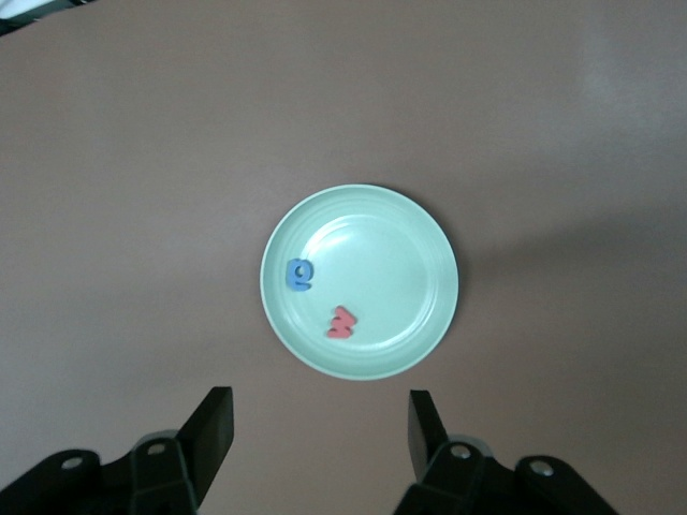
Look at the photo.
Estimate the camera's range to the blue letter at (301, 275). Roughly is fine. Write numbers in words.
eighteen inches
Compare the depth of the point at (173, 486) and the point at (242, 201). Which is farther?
the point at (242, 201)
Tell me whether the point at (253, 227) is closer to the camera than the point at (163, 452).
no
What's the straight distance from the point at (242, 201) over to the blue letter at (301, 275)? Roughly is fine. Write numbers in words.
four inches
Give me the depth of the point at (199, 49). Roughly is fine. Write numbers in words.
seventeen inches
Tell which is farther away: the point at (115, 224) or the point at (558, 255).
the point at (115, 224)
